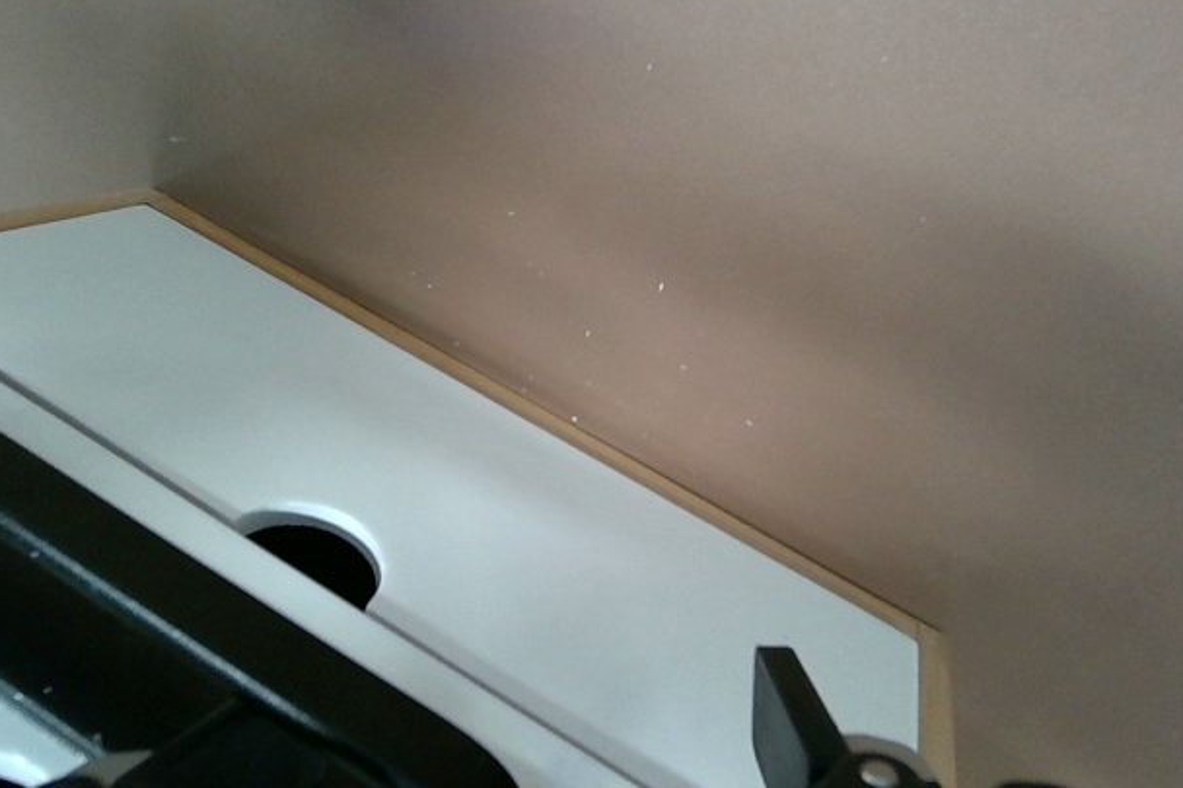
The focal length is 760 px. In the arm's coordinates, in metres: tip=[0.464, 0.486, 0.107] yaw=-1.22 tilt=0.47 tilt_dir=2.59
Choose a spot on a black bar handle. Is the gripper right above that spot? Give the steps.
Black bar handle: at (195, 678)
Where the gripper would land: (539, 660)
Gap right in the picture: about -0.042 m
Gap up in the picture: about 0.024 m, ignoring height (the point only appears below the landing spot because of the viewpoint)
Picture right, in the arm's axes = (cos(yaw), sin(yaw)) = (cos(-1.22), sin(-1.22)) = (0.344, -0.939)
Picture up, in the arm's axes = (-sin(yaw), cos(yaw)) = (0.939, 0.344)
Move = gap right * picture right + gap up * picture up = -0.042 * (0.344, -0.939) + 0.024 * (0.939, 0.344) = (0.008, 0.048) m
Goal = tip + move = (0.464, 0.486) + (0.008, 0.048) = (0.472, 0.534) m
Distance to move = sqrt(0.008^2 + 0.048^2) = 0.049 m
Lined up (within 0.02 m)? 0.049 >= 0.02, so no
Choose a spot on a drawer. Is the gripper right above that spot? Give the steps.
Drawer: at (543, 557)
Where the gripper would land: (539, 660)
Gap right in the picture: about -0.017 m
Gap up in the picture: about -0.003 m
Picture right, in the arm's axes = (cos(yaw), sin(yaw)) = (cos(-1.22), sin(-1.22)) = (0.344, -0.939)
Picture up, in the arm's axes = (-sin(yaw), cos(yaw)) = (0.939, 0.344)
Move = gap right * picture right + gap up * picture up = -0.017 * (0.344, -0.939) + (-0.003) * (0.939, 0.344) = (-0.009, 0.015) m
Goal = tip + move = (0.464, 0.486) + (-0.009, 0.015) = (0.455, 0.501) m
Distance to move = sqrt((-0.009)^2 + 0.015^2) = 0.017 m
Lined up (within 0.02 m)? 0.017 < 0.02, so yes
